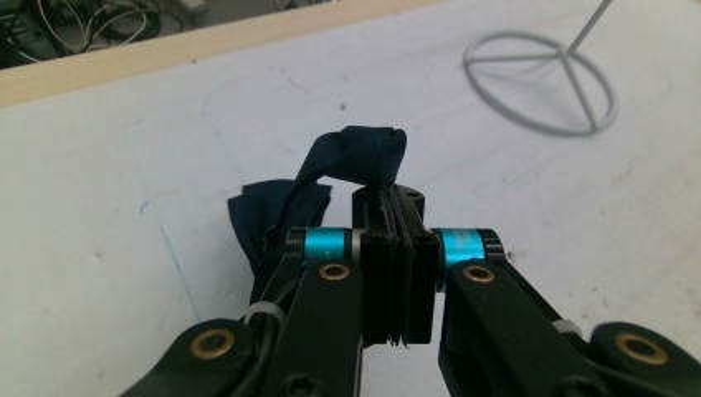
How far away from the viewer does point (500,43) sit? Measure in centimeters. 34.3 cm
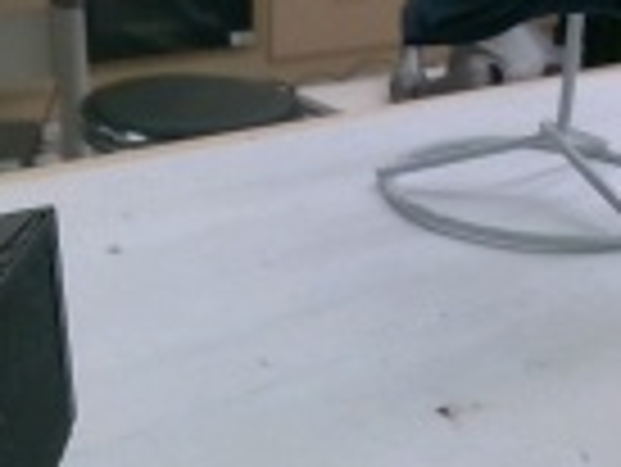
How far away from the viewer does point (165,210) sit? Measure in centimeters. 40.7 cm
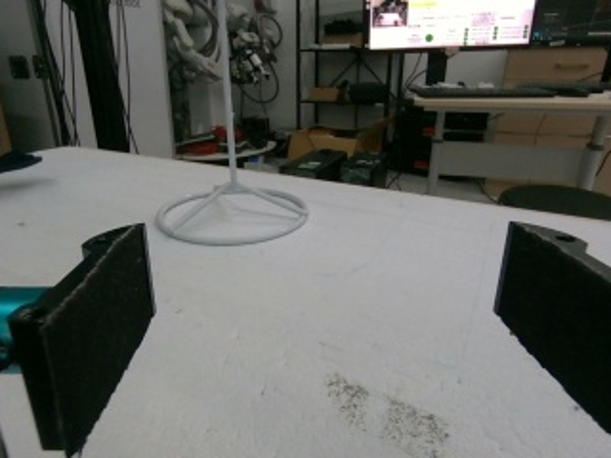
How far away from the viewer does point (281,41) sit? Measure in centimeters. 318.4 cm
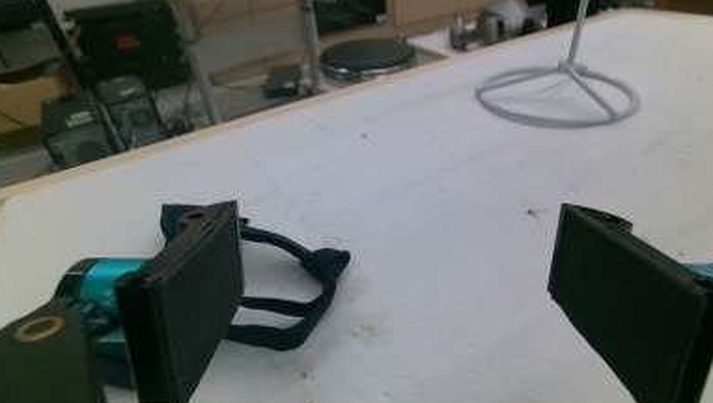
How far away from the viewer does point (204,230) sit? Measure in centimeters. 8.3 cm
